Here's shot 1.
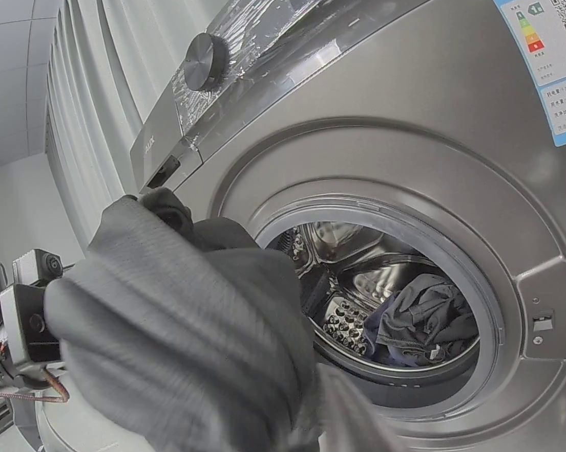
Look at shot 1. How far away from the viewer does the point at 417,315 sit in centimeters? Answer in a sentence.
The range from the camera to the point at 417,315 is 38 centimeters.
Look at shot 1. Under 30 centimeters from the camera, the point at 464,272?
Yes.
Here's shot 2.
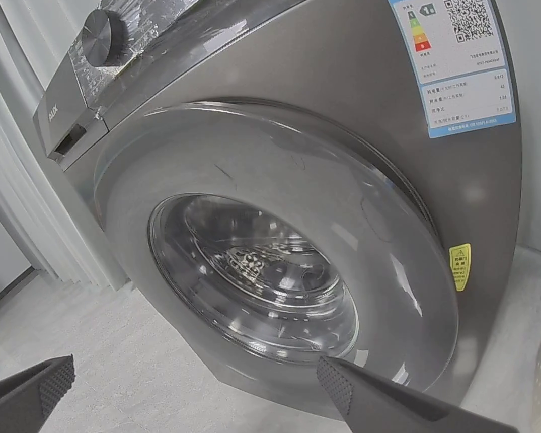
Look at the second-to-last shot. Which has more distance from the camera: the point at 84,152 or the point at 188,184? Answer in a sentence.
Of the point at 188,184 and the point at 84,152, the one sitting further away is the point at 84,152.
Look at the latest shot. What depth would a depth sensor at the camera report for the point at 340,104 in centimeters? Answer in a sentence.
The point at 340,104 lies at roughly 19 centimeters from the camera.
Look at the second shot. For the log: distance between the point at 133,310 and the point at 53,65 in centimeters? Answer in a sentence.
The segment joining the point at 133,310 and the point at 53,65 has a length of 127 centimeters.
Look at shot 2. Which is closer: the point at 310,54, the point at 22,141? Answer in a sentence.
Checking the point at 310,54 against the point at 22,141, the one with less depth is the point at 310,54.
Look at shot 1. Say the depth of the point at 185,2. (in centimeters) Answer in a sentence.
The photo places the point at 185,2 at a depth of 75 centimeters.
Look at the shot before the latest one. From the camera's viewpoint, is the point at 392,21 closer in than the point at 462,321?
Yes.
